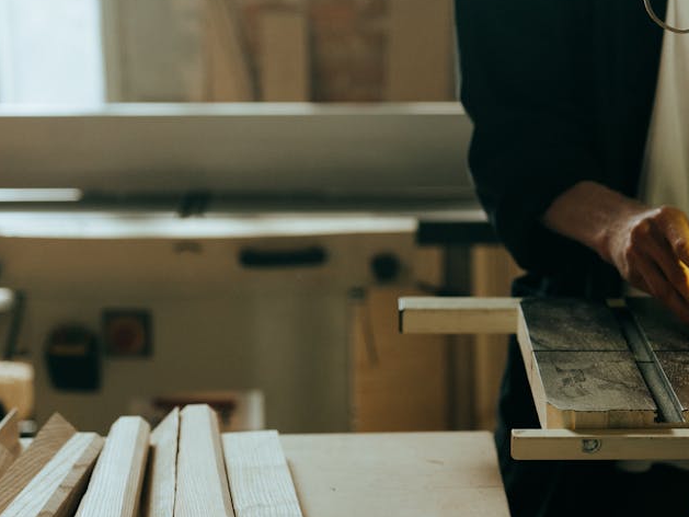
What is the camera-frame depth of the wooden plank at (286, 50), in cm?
350.8
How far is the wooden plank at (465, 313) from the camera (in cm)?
136.3
